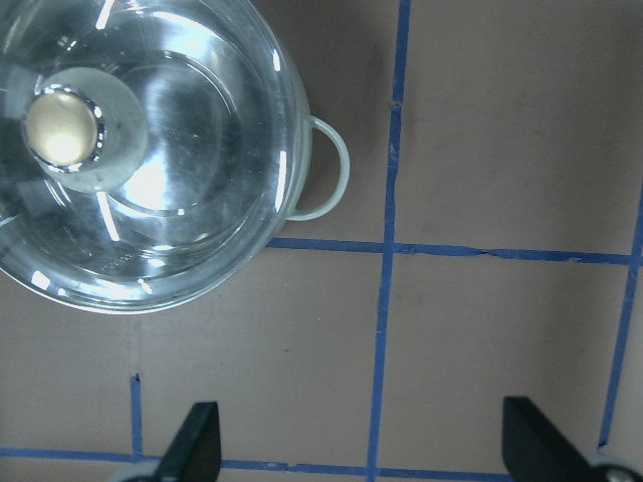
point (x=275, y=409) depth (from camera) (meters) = 0.477
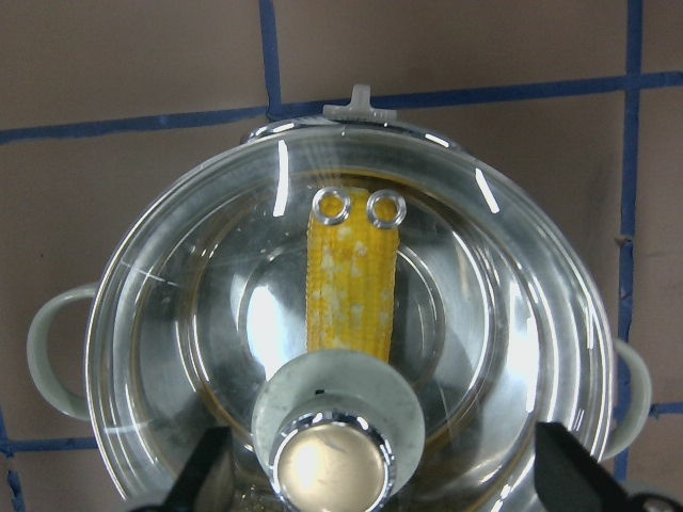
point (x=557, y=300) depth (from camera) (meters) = 0.227
